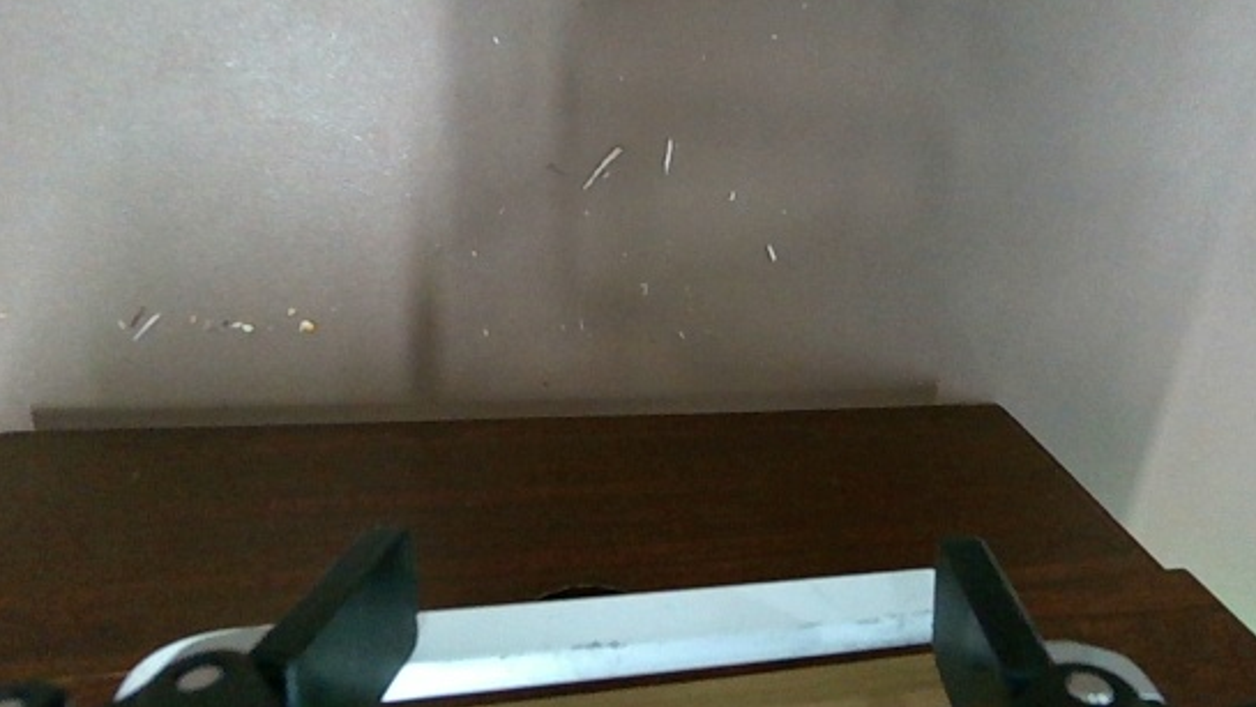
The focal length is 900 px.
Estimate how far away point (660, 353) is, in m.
0.311
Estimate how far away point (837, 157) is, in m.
0.299
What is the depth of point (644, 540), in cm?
24.2
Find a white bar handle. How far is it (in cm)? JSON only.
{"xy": [671, 634], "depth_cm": 17.1}
